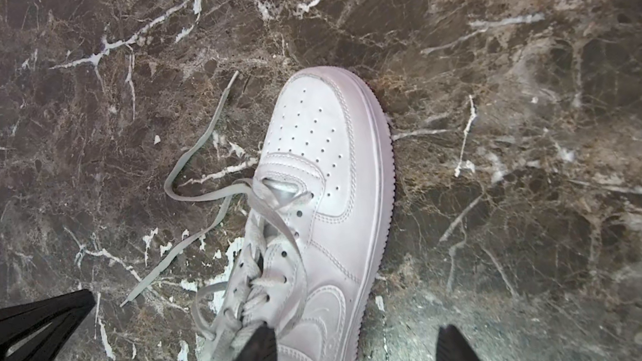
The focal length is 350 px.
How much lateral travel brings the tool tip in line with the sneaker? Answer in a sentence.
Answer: That's 2.0 cm left.
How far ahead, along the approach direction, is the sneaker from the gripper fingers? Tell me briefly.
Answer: Close to 13.0 cm.
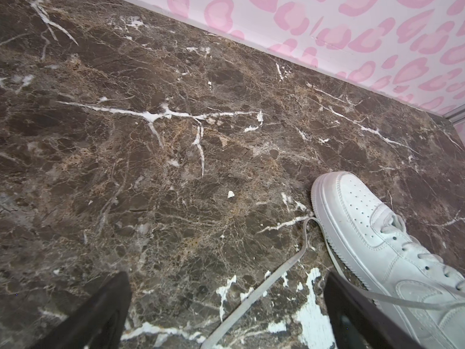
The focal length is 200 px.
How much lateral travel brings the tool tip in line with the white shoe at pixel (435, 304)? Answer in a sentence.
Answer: That's 21.6 cm right.
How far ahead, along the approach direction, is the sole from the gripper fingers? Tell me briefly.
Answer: Close to 14.8 cm.
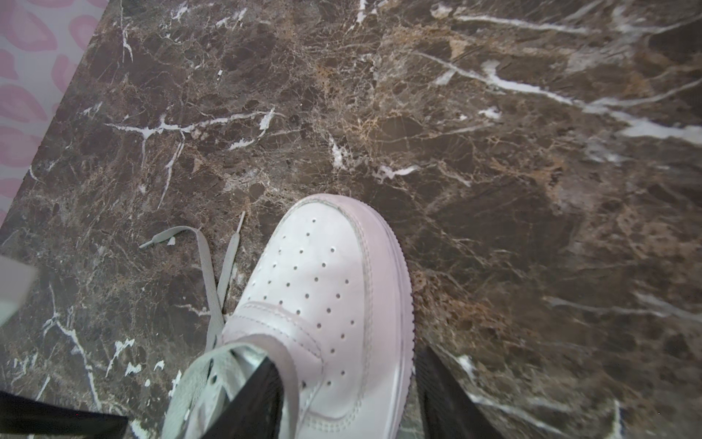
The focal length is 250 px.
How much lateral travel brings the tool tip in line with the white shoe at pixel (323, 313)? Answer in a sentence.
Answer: That's 1.1 cm left.
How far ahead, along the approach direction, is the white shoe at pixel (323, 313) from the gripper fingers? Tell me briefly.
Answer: Close to 1.8 cm.
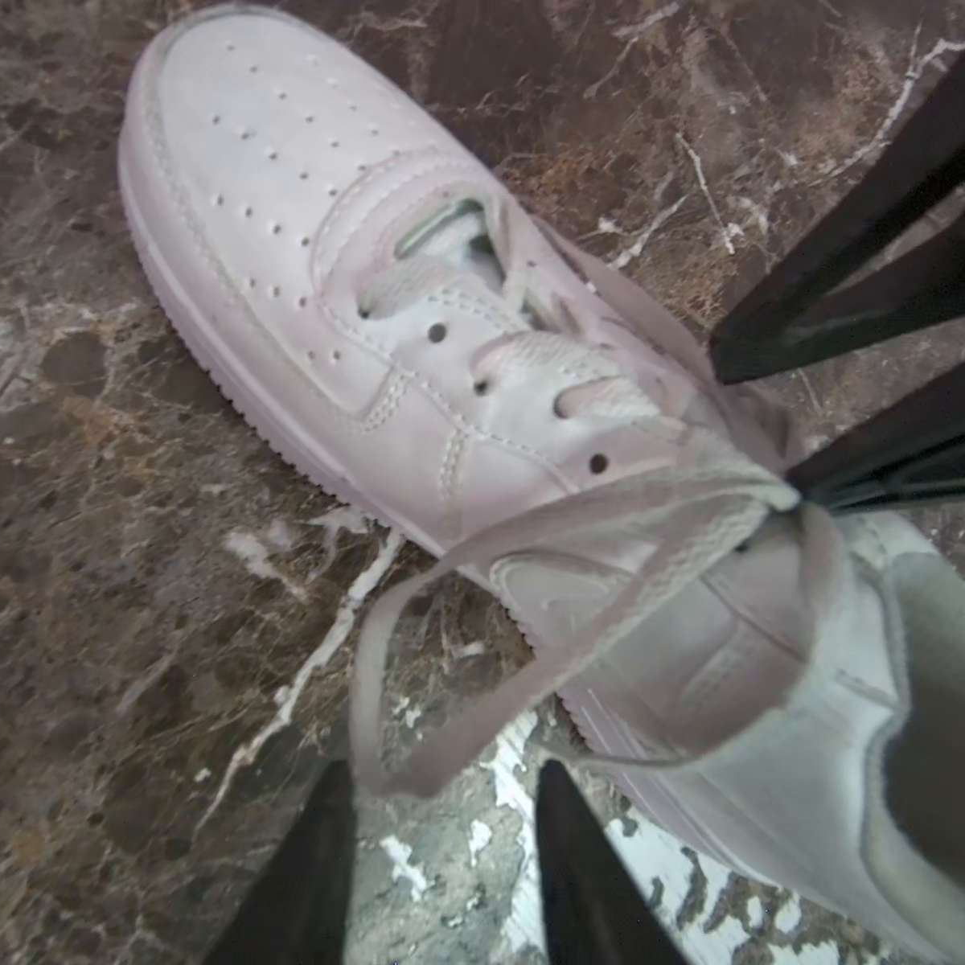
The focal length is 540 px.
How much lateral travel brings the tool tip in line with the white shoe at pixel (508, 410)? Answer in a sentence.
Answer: That's 1.4 cm right.
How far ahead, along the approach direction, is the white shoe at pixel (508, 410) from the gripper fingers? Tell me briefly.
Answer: Close to 3.7 cm.
